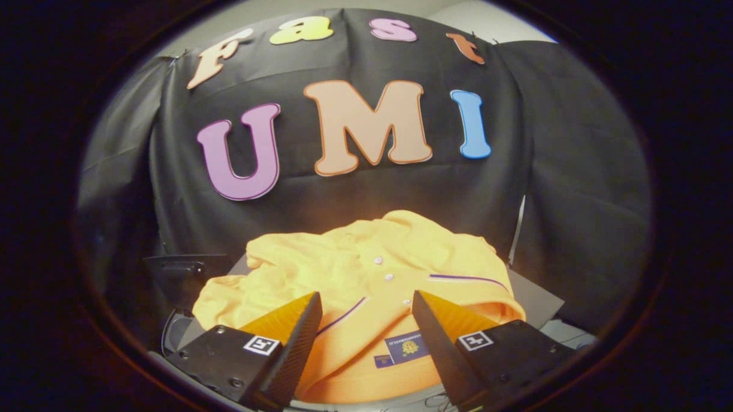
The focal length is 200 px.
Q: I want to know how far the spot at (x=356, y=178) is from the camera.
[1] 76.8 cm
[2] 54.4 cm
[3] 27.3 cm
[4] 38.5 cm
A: 2
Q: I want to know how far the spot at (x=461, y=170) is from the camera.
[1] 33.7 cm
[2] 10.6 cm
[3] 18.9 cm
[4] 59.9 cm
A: 4
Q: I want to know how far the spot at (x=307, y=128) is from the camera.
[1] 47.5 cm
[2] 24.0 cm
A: 1
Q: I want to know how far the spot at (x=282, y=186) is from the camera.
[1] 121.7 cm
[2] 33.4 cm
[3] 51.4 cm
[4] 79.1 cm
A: 3
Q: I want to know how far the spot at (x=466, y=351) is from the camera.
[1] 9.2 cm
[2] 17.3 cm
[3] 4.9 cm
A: 3
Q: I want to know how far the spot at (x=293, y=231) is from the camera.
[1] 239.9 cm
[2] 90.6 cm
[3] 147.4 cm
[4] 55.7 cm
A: 4
